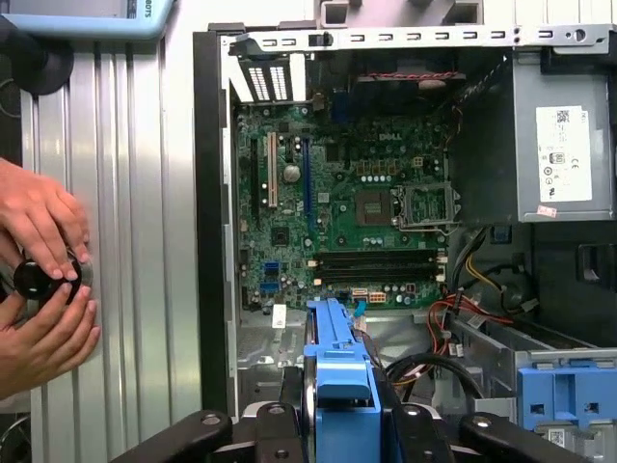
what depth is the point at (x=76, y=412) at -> The depth is 46.8 cm.
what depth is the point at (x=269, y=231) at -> The depth is 44.9 cm.
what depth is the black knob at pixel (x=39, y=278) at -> The depth is 41.7 cm.
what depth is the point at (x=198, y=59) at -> The depth is 29.4 cm.
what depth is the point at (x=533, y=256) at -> The depth is 45.5 cm.
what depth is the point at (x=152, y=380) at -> The depth is 46.9 cm.
